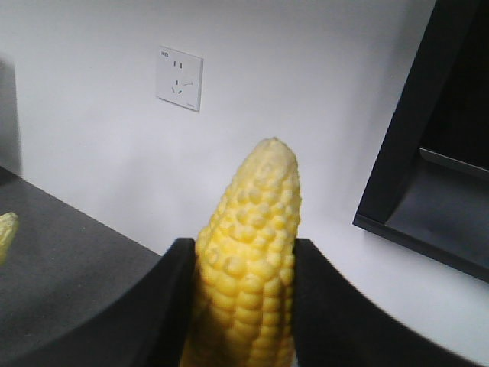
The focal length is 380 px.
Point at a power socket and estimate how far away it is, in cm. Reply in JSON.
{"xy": [179, 69], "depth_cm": 62.6}
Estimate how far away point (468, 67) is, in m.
0.366
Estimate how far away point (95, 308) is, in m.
0.696
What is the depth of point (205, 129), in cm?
64.9
